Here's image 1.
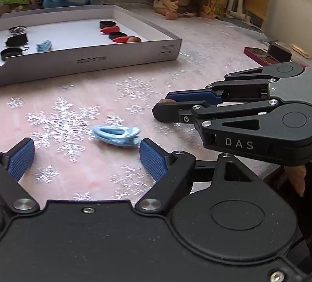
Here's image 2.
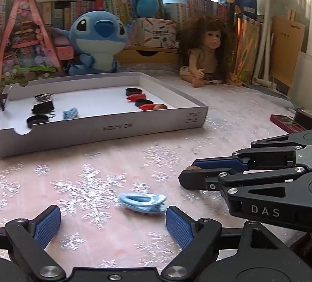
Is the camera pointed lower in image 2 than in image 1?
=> No
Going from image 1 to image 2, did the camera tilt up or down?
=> Up
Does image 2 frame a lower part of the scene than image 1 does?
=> No
